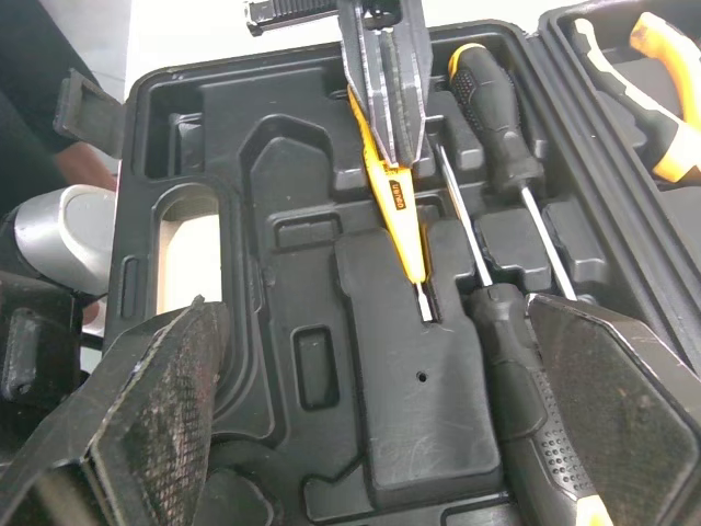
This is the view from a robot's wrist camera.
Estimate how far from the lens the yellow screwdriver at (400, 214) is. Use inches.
6.6 in.
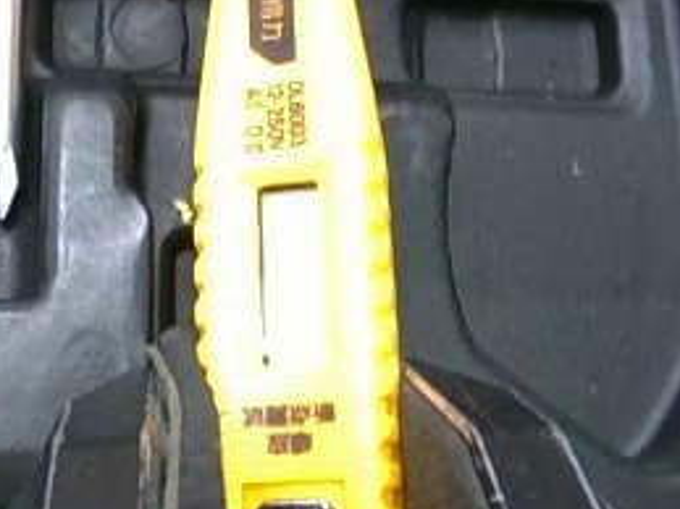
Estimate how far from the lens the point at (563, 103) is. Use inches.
5.3 in.
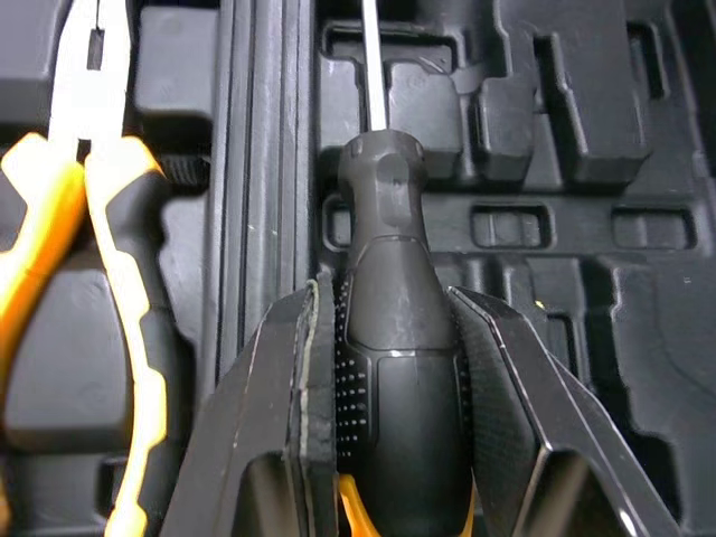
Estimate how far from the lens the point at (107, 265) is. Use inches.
4.3 in.
